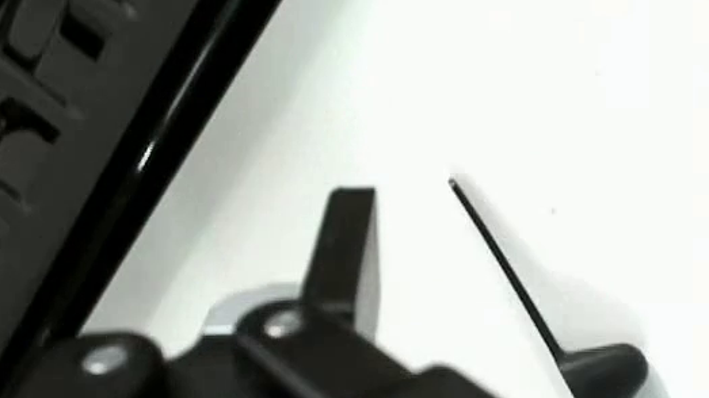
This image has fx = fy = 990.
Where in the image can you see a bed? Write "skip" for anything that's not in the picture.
skip

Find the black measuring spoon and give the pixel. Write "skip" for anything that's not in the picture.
column 602, row 382

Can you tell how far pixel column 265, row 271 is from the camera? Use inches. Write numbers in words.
Seventeen inches

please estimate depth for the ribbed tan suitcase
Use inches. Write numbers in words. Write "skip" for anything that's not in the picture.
skip

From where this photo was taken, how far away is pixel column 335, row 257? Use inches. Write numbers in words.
Five inches

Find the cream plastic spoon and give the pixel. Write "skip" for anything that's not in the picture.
skip

